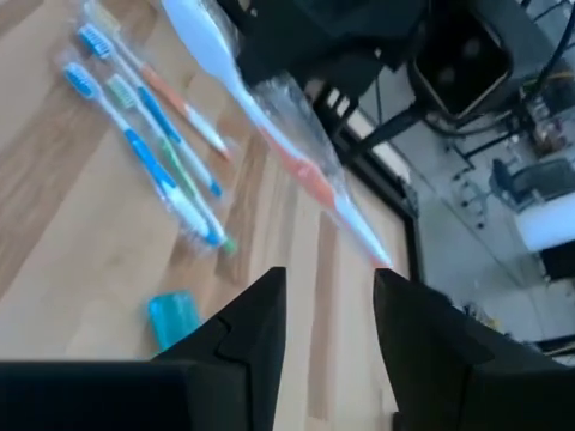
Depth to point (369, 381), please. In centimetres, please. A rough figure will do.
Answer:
45 centimetres.
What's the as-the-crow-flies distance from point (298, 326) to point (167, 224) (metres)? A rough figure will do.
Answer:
0.17 metres.
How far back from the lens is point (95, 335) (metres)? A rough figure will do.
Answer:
0.25 metres.
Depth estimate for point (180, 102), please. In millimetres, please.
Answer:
388 millimetres.
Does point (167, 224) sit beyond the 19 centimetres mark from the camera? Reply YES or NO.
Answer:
YES.
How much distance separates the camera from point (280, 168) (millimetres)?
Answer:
482 millimetres.
